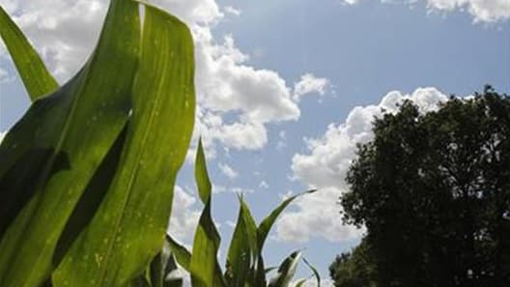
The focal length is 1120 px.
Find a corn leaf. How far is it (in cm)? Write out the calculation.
Pixel: (273, 218)
Edge pixels: (258, 248), (312, 189)
Span in the image = sqrt((312 - 258)^2 + (248 - 189)^2) = 80 px
Physical span: about 25.5 cm
Depth = focal length * physical span / span in the image = 1120 * 25.5 / 80 = 357.0 cm
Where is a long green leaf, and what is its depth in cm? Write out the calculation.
Pixel: (202, 174)
Edge pixels: (198, 140), (205, 203)
Span in the image = sqrt((205 - 198)^2 + (203 - 140)^2) = 63 px
Physical span: about 17.4 cm
Depth = focal length * physical span / span in the image = 1120 * 17.4 / 63 = 309.3 cm
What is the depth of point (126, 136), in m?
2.113
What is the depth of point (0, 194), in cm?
202.7
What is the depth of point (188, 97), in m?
2.119
